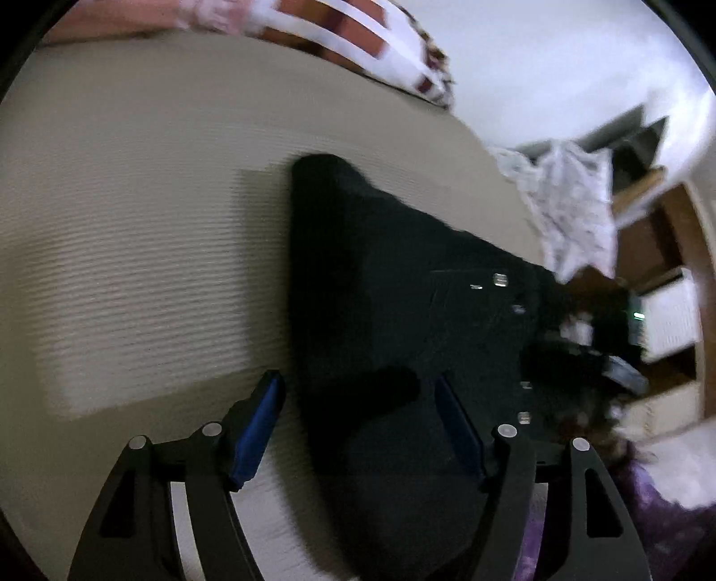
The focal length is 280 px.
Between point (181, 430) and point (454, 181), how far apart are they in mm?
391

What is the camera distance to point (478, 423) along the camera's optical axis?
7.9 cm

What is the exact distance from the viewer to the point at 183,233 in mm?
112

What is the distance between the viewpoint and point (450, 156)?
1.217ft

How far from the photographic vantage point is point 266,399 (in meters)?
0.092

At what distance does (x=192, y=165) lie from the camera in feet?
0.409

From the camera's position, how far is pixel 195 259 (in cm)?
11.4

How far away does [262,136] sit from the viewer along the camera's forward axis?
162 mm

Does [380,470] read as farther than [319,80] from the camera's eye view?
No

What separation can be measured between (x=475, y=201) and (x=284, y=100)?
11.57 inches

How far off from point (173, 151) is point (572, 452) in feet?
0.765

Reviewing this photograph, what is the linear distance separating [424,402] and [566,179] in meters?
1.186

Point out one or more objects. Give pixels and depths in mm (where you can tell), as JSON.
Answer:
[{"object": "beige ribbed bed cover", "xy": [134, 246], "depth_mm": 95}, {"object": "pale lace cloth", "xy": [572, 209]}, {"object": "black pants", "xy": [381, 291]}, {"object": "checked brown-and-white blanket", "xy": [358, 35]}]

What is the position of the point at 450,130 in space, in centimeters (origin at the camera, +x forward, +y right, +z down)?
(44.0, 18.0, -33.5)

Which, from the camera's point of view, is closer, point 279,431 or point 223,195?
point 279,431

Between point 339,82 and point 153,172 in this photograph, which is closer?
point 153,172

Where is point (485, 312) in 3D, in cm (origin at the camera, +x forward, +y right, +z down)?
(17.6, 8.8, 0.7)

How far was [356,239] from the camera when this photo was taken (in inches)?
5.87
